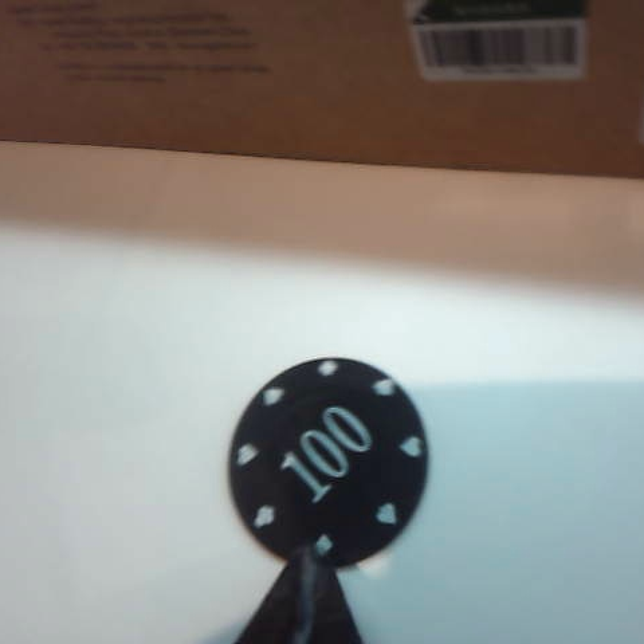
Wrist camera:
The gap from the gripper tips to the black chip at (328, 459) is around 2.0 cm.
